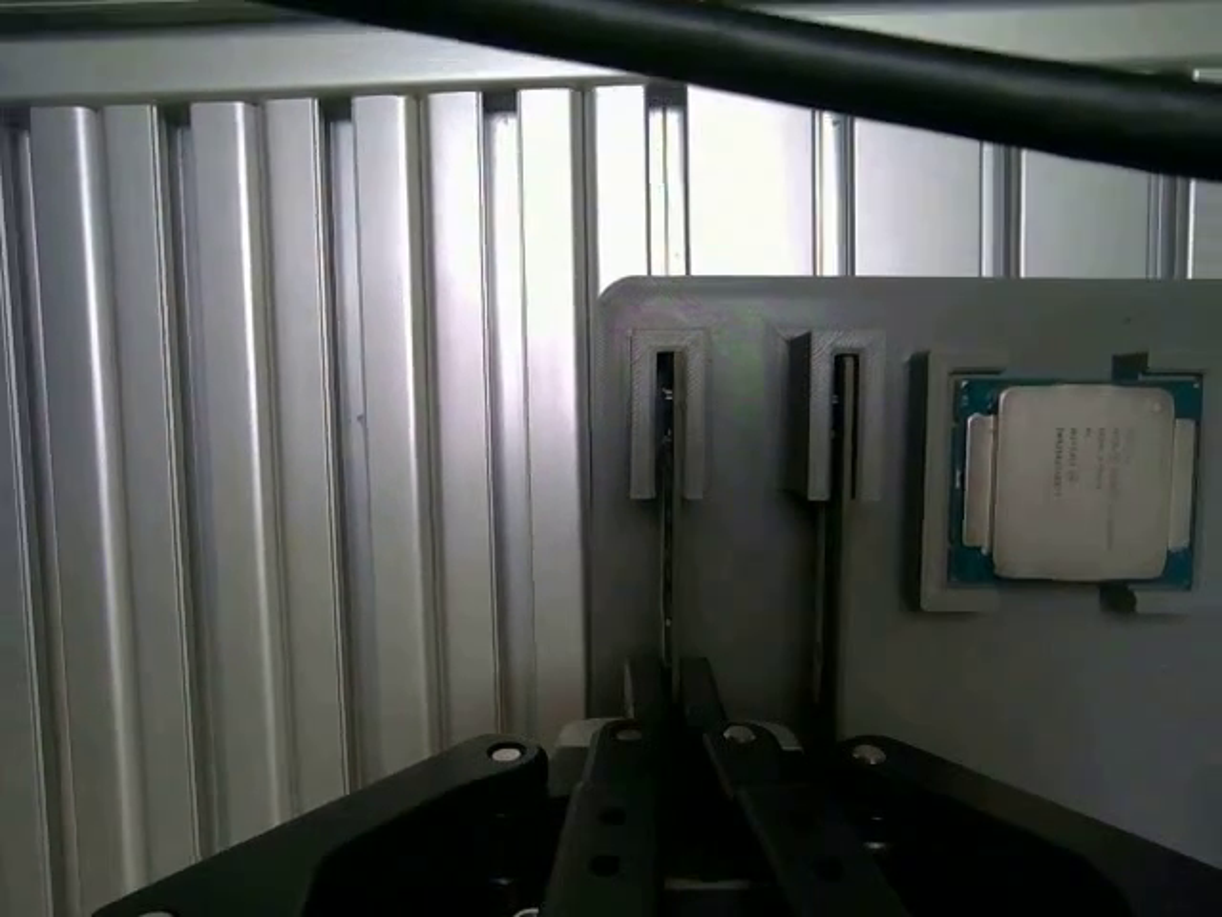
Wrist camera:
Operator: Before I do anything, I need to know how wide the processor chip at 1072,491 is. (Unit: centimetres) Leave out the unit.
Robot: 5.1
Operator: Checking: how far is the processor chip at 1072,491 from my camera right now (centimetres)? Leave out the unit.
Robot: 16.0
